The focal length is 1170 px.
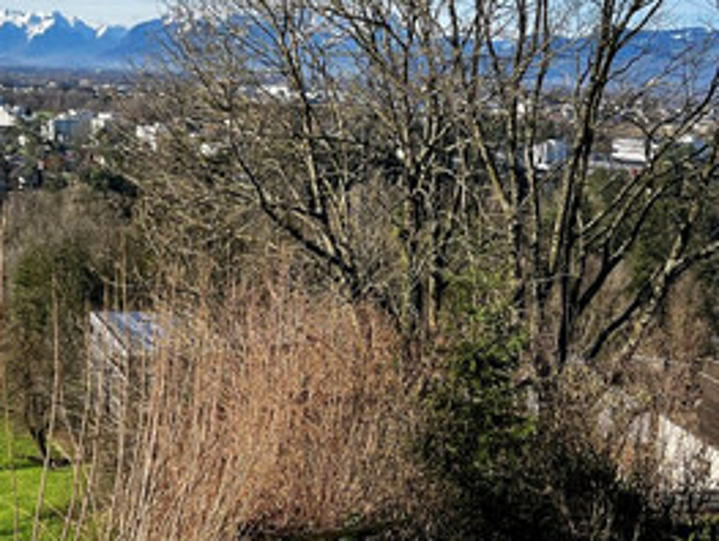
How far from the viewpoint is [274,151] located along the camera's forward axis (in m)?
20.5

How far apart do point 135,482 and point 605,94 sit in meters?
14.7

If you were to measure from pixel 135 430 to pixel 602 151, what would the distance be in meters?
15.4

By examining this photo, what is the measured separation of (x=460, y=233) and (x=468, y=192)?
1.40 metres

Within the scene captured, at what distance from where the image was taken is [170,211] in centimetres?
2043

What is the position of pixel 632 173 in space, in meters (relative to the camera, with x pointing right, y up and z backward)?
(4.82, 1.74, -21.89)

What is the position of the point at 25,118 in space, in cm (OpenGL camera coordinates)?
(-780, 357, -2679)

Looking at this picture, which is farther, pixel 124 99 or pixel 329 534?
pixel 124 99

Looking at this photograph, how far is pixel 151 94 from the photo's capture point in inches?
839

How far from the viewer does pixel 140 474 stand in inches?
278

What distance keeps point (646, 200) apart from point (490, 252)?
3.24 m

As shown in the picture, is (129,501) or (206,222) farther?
(206,222)

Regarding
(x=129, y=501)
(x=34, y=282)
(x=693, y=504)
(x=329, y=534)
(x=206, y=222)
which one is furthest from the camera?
(x=34, y=282)

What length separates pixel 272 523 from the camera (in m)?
10.3

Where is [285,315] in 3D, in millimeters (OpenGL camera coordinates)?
(-749, -450, -11755)

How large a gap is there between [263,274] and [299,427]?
213 cm

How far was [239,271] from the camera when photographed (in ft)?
44.9

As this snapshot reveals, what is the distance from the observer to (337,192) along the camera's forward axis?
2095 cm

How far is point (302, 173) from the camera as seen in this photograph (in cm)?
2105

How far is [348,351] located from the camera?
12.5 m

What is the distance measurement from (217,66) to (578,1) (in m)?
5.92

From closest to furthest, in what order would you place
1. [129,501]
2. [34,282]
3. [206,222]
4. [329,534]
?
[129,501] → [329,534] → [206,222] → [34,282]

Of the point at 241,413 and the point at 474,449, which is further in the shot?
the point at 474,449
